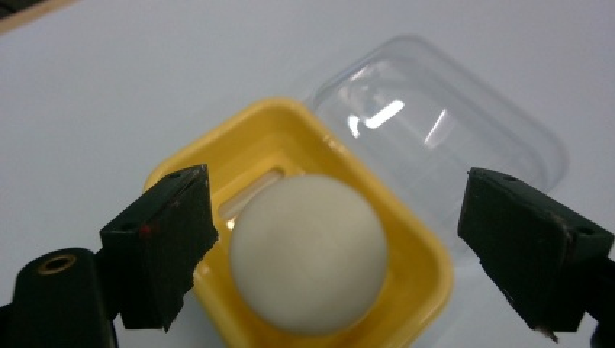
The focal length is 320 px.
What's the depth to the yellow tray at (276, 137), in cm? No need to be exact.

18 cm.

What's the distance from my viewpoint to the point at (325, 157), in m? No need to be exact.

0.17 m.

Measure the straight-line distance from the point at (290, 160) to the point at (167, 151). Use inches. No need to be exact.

3 in.

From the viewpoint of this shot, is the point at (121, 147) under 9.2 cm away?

No.

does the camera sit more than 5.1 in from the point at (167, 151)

Yes.

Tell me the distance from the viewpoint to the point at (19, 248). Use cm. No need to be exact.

17 cm.

